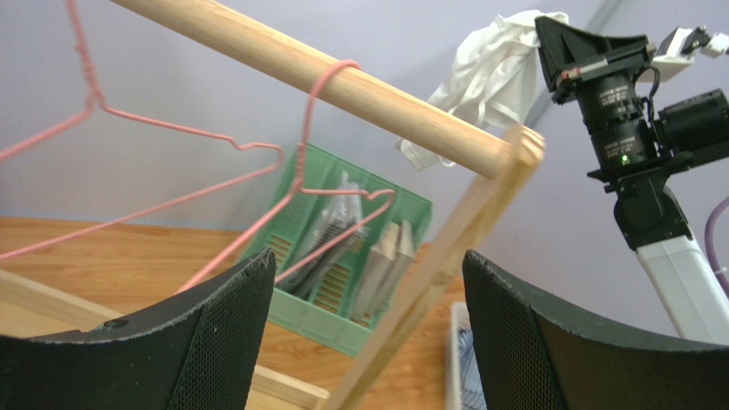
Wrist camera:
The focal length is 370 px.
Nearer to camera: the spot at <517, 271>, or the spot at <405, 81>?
The spot at <405, 81>
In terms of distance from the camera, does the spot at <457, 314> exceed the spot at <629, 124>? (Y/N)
Y
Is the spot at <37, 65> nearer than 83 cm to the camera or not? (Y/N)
Y
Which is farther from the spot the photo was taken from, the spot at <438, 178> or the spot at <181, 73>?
The spot at <438, 178>
